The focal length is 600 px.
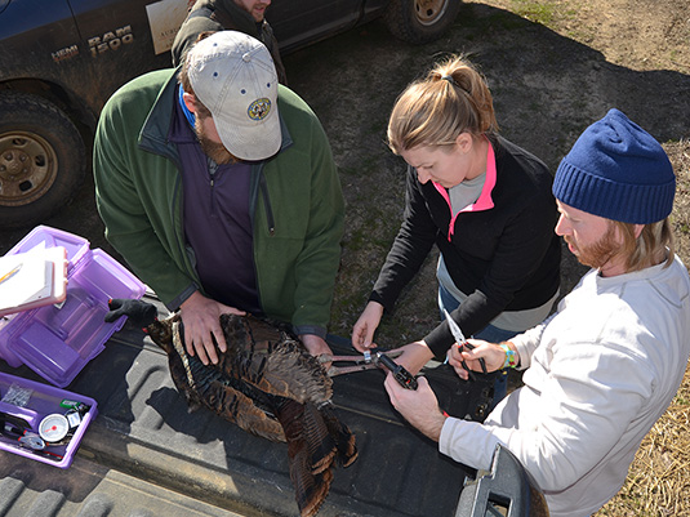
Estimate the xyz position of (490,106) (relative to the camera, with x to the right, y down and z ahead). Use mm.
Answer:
(625, -653, 2582)

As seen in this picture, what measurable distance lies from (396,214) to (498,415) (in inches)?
118

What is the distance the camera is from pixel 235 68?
2.21 metres

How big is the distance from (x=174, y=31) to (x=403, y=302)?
294cm

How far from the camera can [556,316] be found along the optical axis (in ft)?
7.34

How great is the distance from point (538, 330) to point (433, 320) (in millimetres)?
2013

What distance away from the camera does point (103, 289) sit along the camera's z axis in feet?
11.8

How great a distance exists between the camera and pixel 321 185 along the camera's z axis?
2730mm

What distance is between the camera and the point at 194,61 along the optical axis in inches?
89.0

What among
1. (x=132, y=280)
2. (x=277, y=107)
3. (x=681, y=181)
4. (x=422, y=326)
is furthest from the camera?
(x=681, y=181)

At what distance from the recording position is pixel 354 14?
629cm

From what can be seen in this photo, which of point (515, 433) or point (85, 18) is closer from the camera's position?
point (515, 433)

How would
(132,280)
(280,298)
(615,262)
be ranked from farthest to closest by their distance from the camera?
(132,280) > (280,298) > (615,262)

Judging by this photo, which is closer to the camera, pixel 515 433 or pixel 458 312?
pixel 515 433

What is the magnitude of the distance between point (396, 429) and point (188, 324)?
115 cm

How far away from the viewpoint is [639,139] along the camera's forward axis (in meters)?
1.96

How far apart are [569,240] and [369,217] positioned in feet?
10.5

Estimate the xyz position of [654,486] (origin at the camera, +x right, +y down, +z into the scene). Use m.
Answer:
(1.93, 1.42, 3.75)

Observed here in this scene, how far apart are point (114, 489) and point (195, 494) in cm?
39

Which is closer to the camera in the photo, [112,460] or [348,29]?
[112,460]

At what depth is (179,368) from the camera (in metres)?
3.09

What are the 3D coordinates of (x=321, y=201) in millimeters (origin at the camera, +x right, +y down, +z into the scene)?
(-108, -264, 2796)

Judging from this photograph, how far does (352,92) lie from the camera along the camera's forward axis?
6.50m
